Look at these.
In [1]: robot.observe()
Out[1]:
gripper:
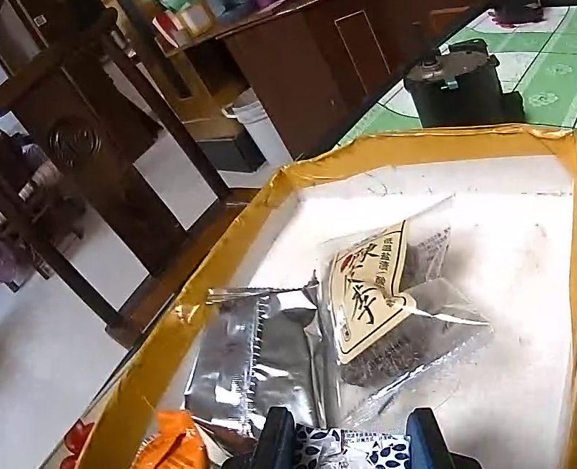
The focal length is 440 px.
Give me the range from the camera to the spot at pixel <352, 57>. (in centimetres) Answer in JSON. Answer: {"value_cm": 134.2}
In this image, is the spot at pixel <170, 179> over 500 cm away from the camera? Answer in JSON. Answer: {"value": false}
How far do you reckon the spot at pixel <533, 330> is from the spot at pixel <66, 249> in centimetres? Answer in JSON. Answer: {"value_cm": 323.9}
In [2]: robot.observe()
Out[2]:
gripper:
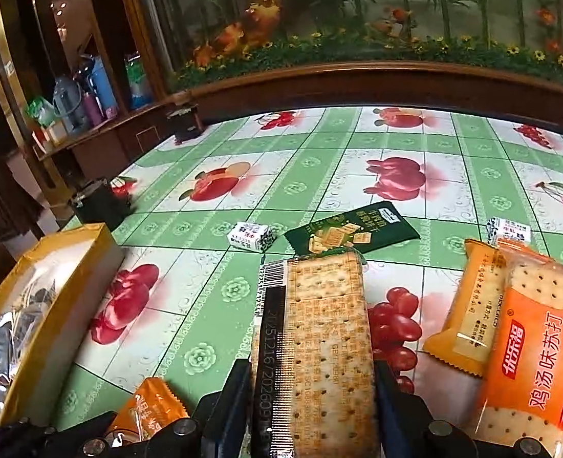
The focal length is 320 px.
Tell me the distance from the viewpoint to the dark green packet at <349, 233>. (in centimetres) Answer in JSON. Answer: {"value_cm": 22.9}
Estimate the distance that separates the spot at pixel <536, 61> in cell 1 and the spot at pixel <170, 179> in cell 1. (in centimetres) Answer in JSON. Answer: {"value_cm": 259.9}
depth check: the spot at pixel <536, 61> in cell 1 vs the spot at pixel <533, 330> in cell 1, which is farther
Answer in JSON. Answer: {"value": "spot at pixel <536, 61> in cell 1"}
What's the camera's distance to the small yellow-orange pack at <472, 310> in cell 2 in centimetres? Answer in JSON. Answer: {"value_cm": 14.4}
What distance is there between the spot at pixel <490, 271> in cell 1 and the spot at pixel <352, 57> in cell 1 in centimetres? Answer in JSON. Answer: {"value_cm": 130.3}
